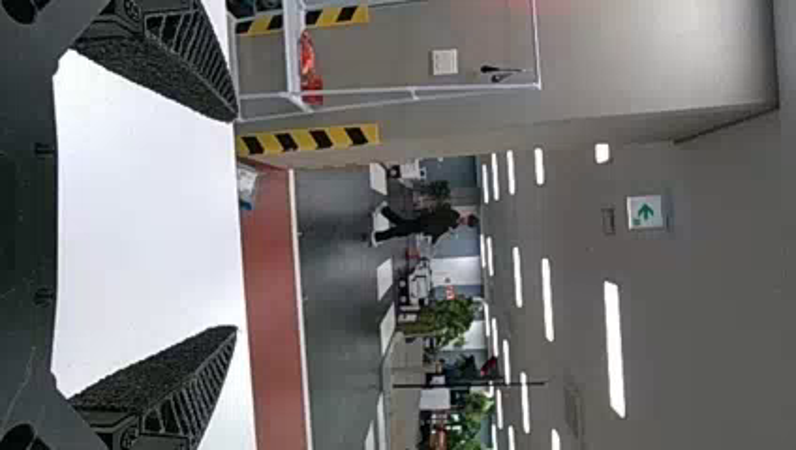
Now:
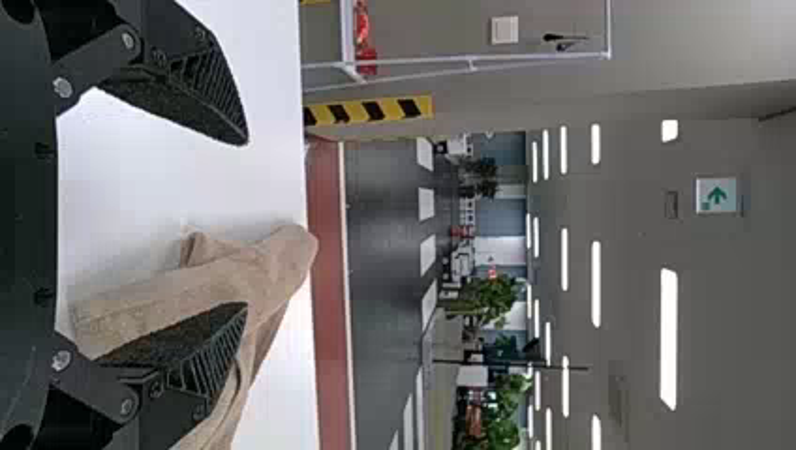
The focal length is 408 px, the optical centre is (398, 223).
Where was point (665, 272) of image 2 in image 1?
[607, 285]
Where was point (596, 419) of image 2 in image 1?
[555, 433]
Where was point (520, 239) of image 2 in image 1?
[476, 259]
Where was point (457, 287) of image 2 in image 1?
[415, 310]
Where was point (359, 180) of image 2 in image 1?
[311, 207]
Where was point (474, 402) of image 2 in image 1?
[437, 425]
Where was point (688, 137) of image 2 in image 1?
[618, 159]
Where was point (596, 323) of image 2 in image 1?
[549, 338]
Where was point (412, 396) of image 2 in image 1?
[373, 424]
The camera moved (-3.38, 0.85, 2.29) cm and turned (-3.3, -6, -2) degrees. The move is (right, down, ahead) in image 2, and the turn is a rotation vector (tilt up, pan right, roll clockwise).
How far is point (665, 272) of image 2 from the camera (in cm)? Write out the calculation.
Same point in image 1: (607, 285)
Lens distortion: small
Corrected for the turn = (607, 285) rotated by (3.3, 6, 2) degrees = (660, 273)
Disparity in x = 660 - 665 = -5 px, too small to triangulate
Depth ≈ 367.5 cm
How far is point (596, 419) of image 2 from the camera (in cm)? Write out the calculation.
Same point in image 1: (555, 433)
Lens distortion: small
Corrected for the turn = (555, 433) rotated by (3.3, 6, 2) degrees = (594, 419)
Disparity in x = 594 - 596 = -2 px, too small to triangulate
Depth ≈ 618.7 cm
